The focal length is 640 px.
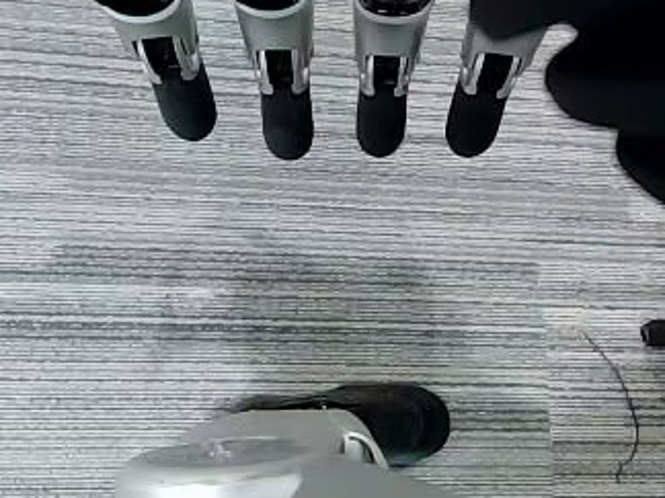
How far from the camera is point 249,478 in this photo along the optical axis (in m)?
0.249

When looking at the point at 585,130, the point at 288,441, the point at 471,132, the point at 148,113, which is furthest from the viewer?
the point at 585,130

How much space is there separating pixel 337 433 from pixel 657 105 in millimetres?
291

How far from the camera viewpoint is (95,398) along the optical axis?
53.4 cm

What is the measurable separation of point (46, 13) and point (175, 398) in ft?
1.229

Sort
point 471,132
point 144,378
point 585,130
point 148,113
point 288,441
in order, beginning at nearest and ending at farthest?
point 471,132 → point 288,441 → point 144,378 → point 148,113 → point 585,130

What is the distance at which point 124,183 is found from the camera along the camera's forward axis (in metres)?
0.577

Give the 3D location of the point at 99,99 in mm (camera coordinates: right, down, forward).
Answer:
(-213, -137, 591)

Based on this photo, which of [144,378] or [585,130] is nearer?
[144,378]

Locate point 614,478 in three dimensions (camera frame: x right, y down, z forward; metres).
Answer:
(0.256, 0.209, 0.581)

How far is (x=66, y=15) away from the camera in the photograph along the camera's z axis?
0.603 m

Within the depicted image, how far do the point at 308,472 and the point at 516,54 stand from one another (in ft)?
0.559

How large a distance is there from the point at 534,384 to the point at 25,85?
0.538 m

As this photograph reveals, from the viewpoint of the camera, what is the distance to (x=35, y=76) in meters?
0.586

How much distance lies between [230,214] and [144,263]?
88 millimetres

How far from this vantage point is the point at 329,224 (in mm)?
597

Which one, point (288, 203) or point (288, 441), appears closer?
point (288, 441)

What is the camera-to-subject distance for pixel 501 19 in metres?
0.094

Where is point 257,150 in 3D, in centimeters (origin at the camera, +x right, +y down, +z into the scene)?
(-7.0, -9.2, 60.3)

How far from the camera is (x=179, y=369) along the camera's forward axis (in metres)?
0.548

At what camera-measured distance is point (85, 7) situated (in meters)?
0.607

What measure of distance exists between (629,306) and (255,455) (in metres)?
0.476

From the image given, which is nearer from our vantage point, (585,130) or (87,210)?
(87,210)
